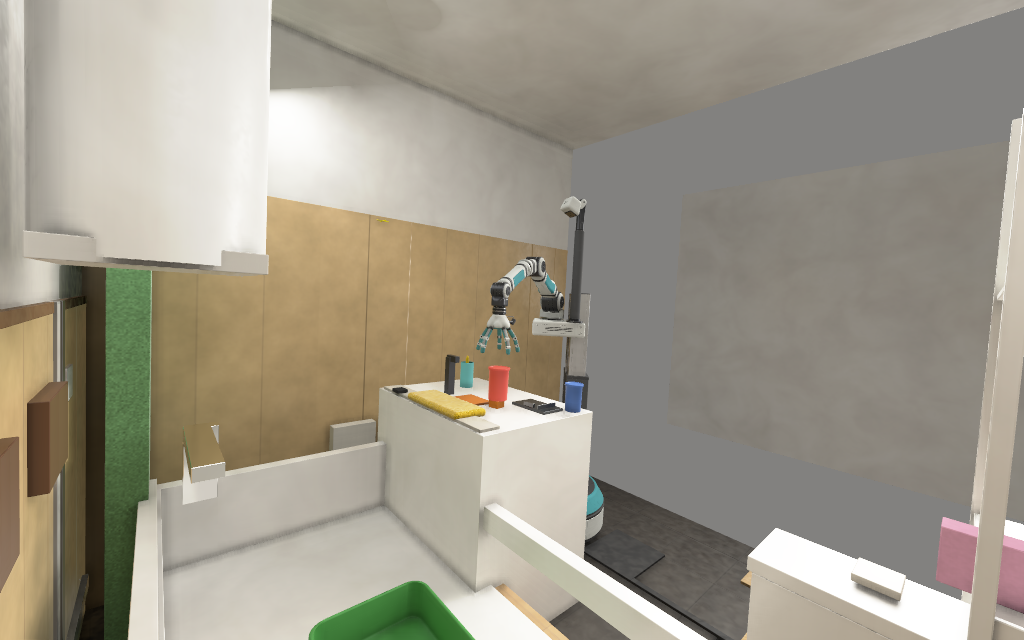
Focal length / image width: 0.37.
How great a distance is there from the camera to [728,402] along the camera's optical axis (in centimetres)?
419.0

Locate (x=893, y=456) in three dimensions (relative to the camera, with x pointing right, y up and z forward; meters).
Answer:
(3.042, -1.089, 3.253)

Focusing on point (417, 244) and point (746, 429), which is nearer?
point (417, 244)

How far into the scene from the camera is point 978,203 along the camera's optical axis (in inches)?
115.28

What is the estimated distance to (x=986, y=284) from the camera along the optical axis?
2.897 meters

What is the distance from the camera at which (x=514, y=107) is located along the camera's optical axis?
103.66 inches

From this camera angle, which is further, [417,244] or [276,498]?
[417,244]

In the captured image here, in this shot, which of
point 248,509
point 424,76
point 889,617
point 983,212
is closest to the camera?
point 889,617

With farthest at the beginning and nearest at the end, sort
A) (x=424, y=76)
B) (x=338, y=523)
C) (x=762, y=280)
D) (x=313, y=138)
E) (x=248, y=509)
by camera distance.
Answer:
(x=762, y=280) > (x=424, y=76) > (x=313, y=138) > (x=338, y=523) > (x=248, y=509)

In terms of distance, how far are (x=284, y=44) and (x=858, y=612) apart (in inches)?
108.81

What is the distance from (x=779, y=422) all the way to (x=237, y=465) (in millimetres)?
4284

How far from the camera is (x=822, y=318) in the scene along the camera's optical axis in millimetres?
3606

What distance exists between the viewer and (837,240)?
3532mm

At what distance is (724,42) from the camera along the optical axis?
74.50 inches

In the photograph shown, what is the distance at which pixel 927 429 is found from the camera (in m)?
3.112

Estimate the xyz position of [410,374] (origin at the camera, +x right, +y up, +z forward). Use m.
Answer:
(-0.618, -0.332, 2.482)

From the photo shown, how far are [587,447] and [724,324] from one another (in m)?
3.129

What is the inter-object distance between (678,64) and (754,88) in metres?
0.532

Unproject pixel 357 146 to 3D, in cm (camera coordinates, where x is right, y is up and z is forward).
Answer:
(-82.9, 93.1, 218.8)

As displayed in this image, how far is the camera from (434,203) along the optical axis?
8.251 feet

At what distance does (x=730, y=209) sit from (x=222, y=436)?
457.6 centimetres

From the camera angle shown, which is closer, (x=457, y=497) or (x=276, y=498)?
(x=457, y=497)

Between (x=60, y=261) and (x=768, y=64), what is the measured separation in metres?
2.721
